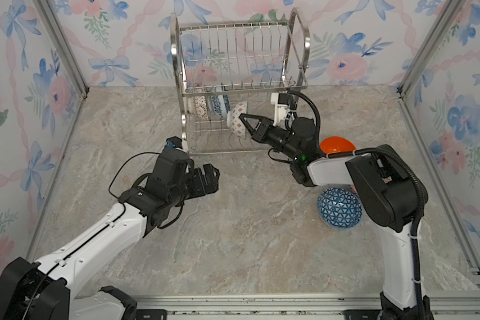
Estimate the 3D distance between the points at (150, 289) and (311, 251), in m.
0.414
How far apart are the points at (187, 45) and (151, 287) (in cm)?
72.9
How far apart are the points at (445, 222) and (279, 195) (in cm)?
45.0
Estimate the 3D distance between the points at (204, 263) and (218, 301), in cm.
9.2
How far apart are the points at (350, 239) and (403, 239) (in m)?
0.315
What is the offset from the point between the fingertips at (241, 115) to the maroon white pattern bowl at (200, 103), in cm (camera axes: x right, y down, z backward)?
-12.1, -3.6, -5.8
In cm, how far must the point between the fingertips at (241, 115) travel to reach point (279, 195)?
25.6
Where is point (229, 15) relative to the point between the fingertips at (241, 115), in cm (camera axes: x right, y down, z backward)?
-3.1, -31.0, -9.0
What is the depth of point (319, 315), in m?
0.785
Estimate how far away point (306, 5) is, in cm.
100.8
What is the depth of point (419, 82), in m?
1.173
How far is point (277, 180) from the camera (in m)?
0.995
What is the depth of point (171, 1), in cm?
99.9
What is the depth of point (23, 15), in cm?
91.5
